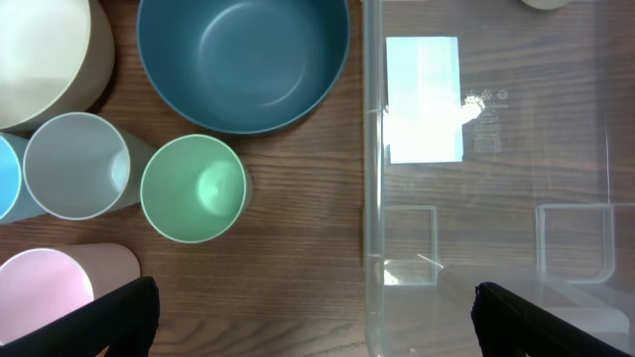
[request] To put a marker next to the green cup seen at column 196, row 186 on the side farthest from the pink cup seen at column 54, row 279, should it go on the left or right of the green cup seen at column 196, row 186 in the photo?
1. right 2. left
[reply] 1
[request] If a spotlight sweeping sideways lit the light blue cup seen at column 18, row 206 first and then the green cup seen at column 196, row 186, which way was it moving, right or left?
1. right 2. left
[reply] 1
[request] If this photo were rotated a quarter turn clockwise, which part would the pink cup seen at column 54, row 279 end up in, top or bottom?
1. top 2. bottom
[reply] 1
